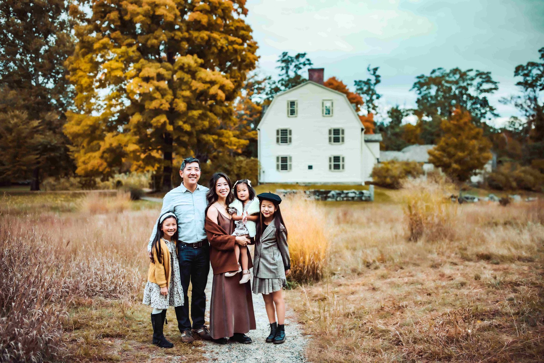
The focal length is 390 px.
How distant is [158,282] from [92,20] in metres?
16.9

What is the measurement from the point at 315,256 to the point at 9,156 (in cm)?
596

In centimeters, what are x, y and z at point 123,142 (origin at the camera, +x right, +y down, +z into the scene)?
(-615, -163, 1608)

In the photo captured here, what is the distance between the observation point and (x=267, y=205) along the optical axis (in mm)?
4227

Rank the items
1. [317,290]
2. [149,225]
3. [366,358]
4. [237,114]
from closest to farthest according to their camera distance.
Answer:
[366,358] < [317,290] < [149,225] < [237,114]

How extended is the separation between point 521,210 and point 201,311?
12712mm

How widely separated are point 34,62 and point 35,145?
170 cm

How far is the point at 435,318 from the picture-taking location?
444 centimetres

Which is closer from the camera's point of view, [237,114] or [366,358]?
[366,358]

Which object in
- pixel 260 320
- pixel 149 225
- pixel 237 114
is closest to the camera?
pixel 260 320

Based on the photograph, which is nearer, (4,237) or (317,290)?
(4,237)

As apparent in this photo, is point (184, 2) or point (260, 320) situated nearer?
point (260, 320)

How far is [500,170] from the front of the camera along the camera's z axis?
35.8m

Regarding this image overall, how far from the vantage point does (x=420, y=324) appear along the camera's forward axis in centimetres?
429

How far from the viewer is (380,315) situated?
16.1ft

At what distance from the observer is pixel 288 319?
524 centimetres

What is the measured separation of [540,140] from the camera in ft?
132

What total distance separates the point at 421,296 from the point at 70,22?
11.5 metres

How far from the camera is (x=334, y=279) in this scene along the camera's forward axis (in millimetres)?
7023

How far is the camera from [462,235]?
30.5 ft

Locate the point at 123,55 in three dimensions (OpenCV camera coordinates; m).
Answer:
(-6.24, -5.30, 16.38)

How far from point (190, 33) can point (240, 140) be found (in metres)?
5.35

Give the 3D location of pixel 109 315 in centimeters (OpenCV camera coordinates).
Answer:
(-197, 162, 472)
